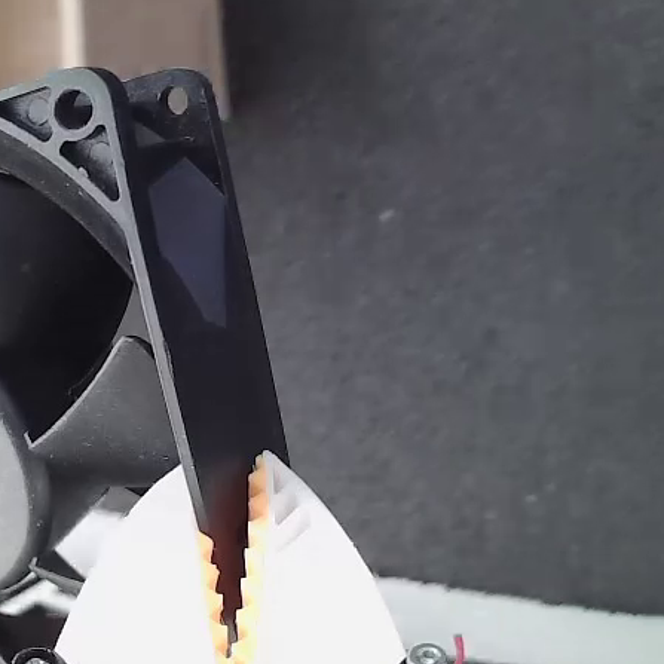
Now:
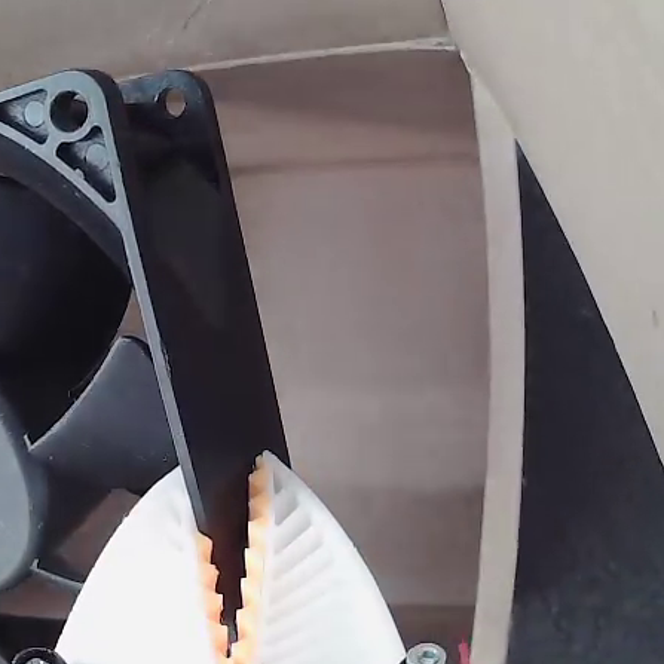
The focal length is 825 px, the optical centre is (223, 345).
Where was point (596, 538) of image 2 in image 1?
[295, 52]
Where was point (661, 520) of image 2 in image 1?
[346, 35]
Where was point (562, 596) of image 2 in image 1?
[277, 99]
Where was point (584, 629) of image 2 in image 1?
[299, 125]
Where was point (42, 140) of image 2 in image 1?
moved
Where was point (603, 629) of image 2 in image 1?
[315, 124]
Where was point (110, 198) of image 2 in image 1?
moved
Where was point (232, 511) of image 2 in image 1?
moved
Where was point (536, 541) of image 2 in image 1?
[252, 59]
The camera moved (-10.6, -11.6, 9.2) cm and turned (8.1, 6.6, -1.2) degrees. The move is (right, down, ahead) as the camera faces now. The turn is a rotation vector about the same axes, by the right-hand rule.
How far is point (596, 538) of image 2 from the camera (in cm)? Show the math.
In image 1: (295, 52)
Lens distortion: too large to triangulate
Depth by eye ≈ 19.5 cm
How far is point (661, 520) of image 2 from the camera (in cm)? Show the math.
In image 1: (346, 35)
Lens distortion: too large to triangulate
Depth by eye ≈ 18.7 cm
